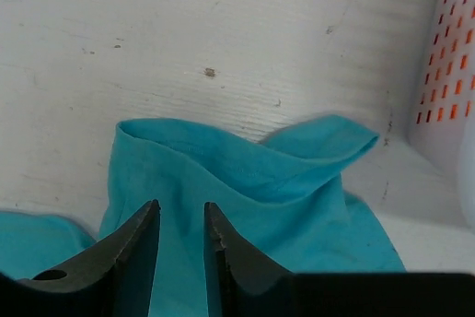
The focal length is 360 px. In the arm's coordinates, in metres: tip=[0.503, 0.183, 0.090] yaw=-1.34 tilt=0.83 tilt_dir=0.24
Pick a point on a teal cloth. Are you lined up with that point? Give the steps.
Teal cloth: pixel (278, 188)
Where the gripper would land if it went straight down: (185, 194)
Gap right in the picture ≈ 0.051 m
Gap up in the picture ≈ 0.004 m
Picture right, in the arm's axes = (cos(yaw), sin(yaw)) = (cos(-1.34), sin(-1.34)) = (0.229, -0.973)
Picture up, in the arm's axes = (-sin(yaw), cos(yaw)) = (0.973, 0.229)
Move = gap right * picture right + gap up * picture up = 0.051 * (0.229, -0.973) + 0.004 * (0.973, 0.229) = (0.016, -0.049) m
Target = tip + move = (0.503, 0.183) + (0.016, -0.049) = (0.519, 0.134) m
Distance to move = sqrt(0.016^2 + (-0.049)^2) = 0.052 m
Lined up (within 0.02 m)? 0.052 >= 0.02, so no
